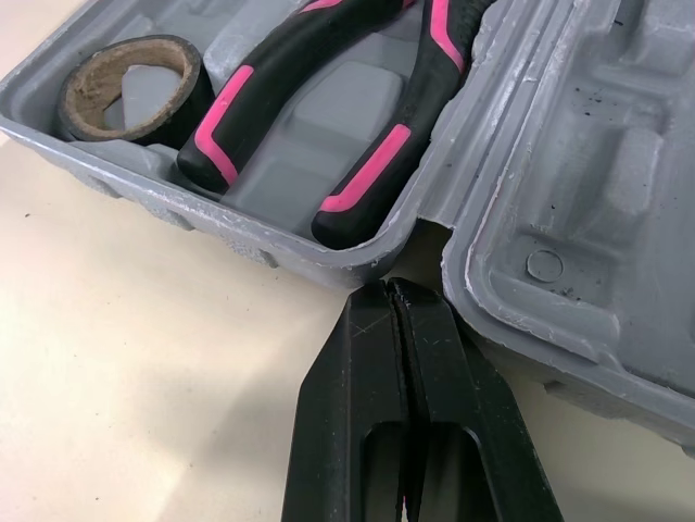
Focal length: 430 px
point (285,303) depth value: 10.3 centimeters
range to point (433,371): 6.5 centimeters
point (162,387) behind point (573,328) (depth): 2.2 centimeters
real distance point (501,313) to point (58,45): 14.3 centimeters
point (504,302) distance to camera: 7.7 centimeters
